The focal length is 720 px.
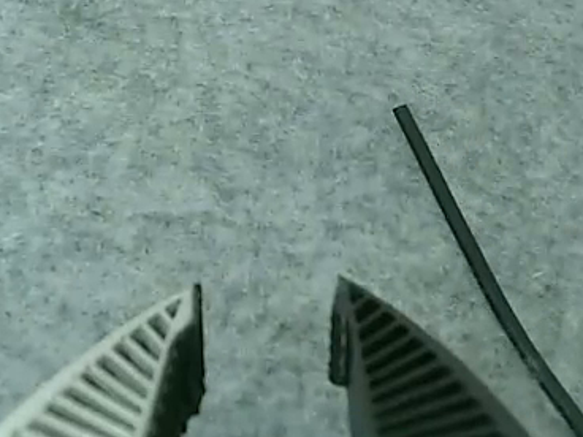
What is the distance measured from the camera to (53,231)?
0.227m

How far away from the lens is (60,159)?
0.235 m

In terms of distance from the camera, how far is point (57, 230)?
0.228m

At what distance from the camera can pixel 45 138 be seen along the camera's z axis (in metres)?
0.236

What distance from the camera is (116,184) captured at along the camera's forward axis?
23.7 centimetres

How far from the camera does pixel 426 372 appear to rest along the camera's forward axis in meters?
0.096

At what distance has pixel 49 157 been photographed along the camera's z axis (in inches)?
9.24

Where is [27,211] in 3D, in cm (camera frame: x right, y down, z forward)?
(-8.4, -0.2, 22.7)

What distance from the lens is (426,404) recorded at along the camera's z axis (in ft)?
0.296

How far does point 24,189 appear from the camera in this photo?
22.9 centimetres
